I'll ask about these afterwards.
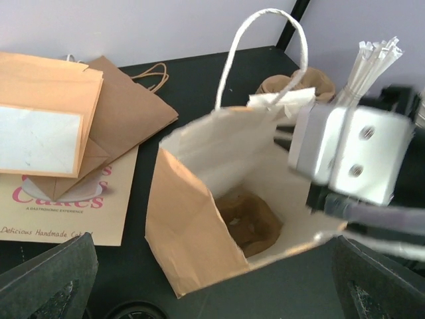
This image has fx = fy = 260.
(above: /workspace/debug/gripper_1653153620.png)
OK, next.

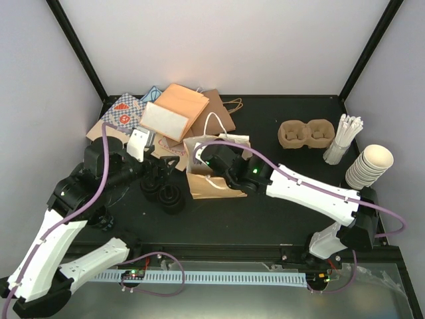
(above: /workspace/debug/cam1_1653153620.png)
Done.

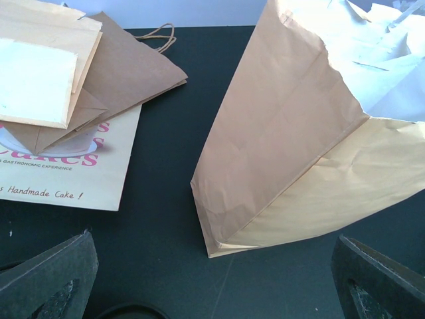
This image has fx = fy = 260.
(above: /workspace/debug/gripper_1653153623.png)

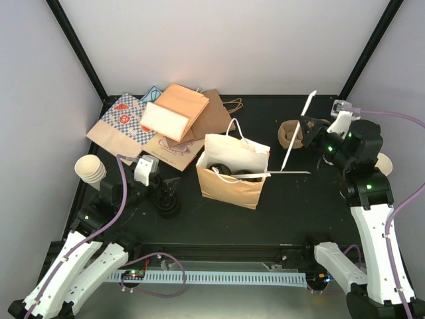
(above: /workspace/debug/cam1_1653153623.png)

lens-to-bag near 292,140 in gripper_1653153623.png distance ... 16.8 centimetres
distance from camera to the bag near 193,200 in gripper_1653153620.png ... 21.6 centimetres
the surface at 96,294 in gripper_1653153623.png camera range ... 27.6 centimetres
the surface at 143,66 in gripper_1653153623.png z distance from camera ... 48.9 centimetres
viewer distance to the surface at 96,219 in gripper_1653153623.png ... 32.1 centimetres
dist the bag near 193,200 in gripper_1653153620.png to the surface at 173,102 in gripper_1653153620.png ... 46.2 centimetres
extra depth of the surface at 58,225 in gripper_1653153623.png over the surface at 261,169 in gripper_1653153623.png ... 10.3 centimetres
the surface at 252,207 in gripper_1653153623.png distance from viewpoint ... 22.1 centimetres
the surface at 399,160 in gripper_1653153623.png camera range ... 16.8 centimetres
